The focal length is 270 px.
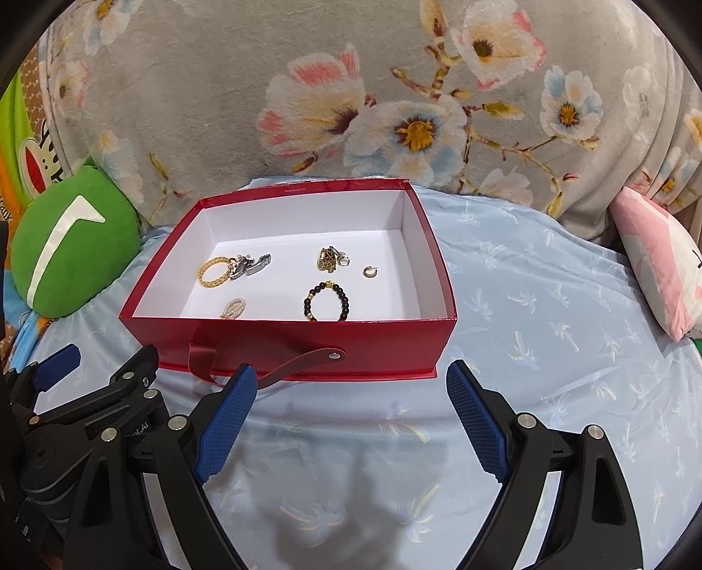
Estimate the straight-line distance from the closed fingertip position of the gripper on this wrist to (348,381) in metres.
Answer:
0.136

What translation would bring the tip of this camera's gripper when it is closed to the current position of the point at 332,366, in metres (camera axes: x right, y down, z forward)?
(-0.020, 0.029, 0.114)

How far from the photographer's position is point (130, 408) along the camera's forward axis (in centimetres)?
7.6

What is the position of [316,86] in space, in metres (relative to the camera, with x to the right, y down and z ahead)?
(-0.052, -0.308, 0.312)

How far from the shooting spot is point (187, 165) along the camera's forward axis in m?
0.389

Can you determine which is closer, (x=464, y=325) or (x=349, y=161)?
(x=464, y=325)

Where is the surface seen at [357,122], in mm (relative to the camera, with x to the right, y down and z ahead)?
(8, -273, 370)

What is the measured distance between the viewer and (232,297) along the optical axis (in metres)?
0.336

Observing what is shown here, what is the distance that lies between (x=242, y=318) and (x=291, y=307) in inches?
2.49

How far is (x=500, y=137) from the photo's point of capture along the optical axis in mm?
367

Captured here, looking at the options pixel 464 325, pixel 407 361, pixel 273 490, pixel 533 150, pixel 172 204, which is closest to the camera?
pixel 273 490

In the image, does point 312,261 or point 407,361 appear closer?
point 407,361

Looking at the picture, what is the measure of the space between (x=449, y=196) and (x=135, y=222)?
0.635m

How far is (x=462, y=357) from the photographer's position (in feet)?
0.889

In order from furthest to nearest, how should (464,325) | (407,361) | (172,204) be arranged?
(172,204) → (464,325) → (407,361)

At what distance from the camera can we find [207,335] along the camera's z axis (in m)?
0.209

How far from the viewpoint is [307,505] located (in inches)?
6.50

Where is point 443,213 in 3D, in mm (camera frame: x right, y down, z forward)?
(150, -134, 418)

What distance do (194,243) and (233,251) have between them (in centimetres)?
6.8

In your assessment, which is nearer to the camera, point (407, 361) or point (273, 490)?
point (273, 490)

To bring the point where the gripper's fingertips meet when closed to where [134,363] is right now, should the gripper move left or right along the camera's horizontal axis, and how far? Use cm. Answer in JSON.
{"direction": "left", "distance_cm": 12.1}

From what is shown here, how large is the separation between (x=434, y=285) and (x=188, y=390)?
0.911 feet

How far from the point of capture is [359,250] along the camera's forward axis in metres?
0.386

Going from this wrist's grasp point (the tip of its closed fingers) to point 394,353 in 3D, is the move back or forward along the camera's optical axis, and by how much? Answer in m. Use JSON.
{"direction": "forward", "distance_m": 0.096}

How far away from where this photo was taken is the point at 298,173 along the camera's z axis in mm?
442

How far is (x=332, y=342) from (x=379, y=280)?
0.153 metres
